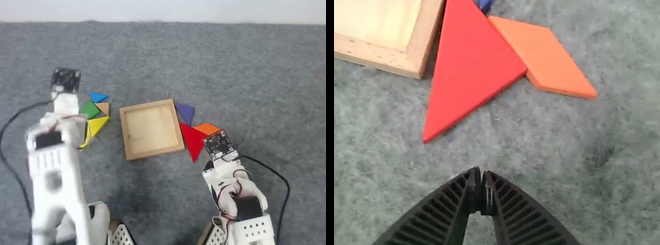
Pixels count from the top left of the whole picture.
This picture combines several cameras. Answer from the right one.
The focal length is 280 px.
- How far do you reckon the surface at (639, 48) is from the surface at (376, 195) in centimeters?
- 17.5 centimeters
- Along the viewing direction, how far away is the red triangle at (468, 65) in centimeters?
- The depth is 14.9 centimeters.
- The surface at (613, 197) and the red triangle at (468, 65): distance in centimeters?
- It comes to 10.8 centimeters.
- Which has the lower depth value, the surface at (390, 120) or the surface at (639, 48)?
- The surface at (390, 120) is in front.
- What distance separates the surface at (456, 149) from the camera in centimeters?
- About 14.8 centimeters from the camera.
- Quick sanity check: the surface at (545, 18) more than 41 centimeters out from the camera? True or false?
- false
